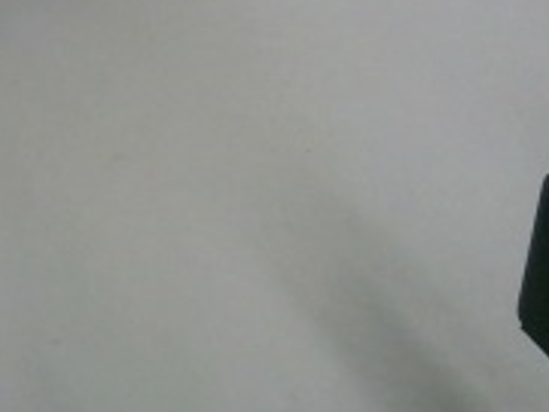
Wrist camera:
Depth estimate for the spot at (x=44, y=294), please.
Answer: about 189 mm
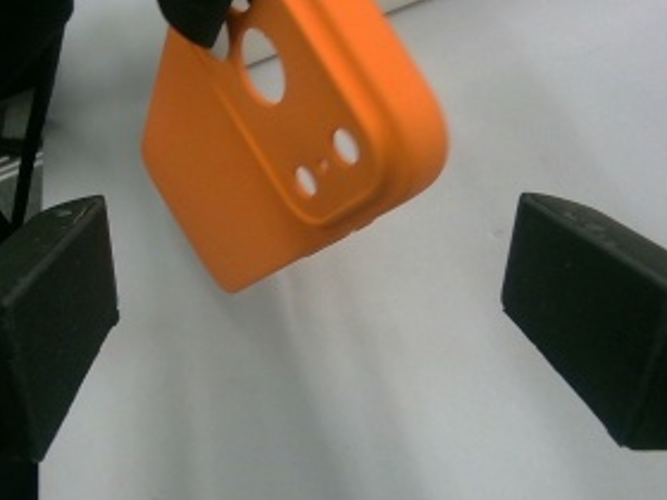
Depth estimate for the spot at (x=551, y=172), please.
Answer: about 271 mm
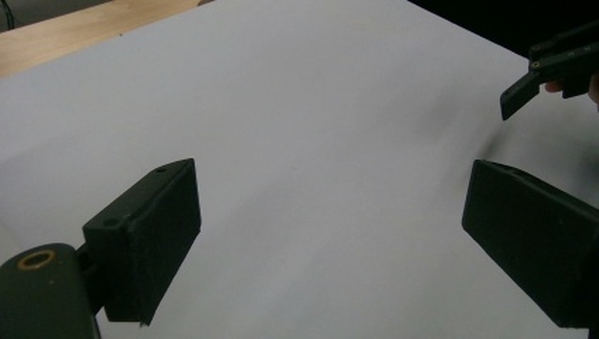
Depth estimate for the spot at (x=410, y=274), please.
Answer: about 229 mm
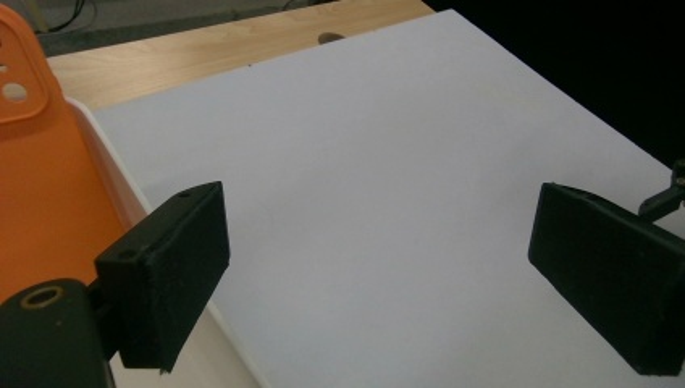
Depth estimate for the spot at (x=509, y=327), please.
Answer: about 278 mm
